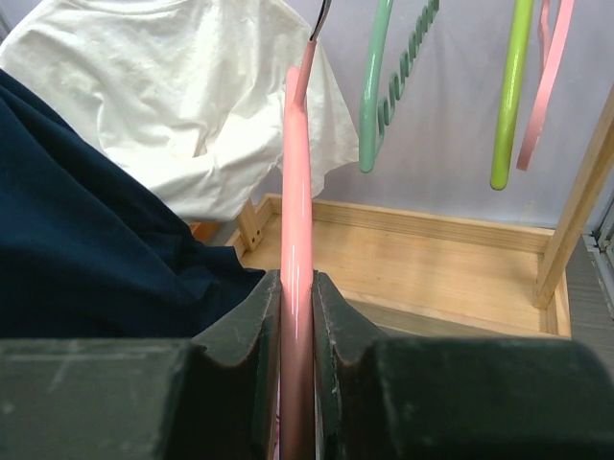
Pixel (248, 84) is how far from the camera?
=> 53.0 centimetres.
I'm checking: pixel (452, 332) further than 30 centimetres from the camera? Return a boolean.
=> True
Estimate depth: pixel (573, 263).
=> 64.5 centimetres.
Depth reading at pixel (426, 436)?
=> 2.9 centimetres.
Given 100 centimetres, is pixel (575, 292) nearer the camera than that? Return a boolean.
=> True
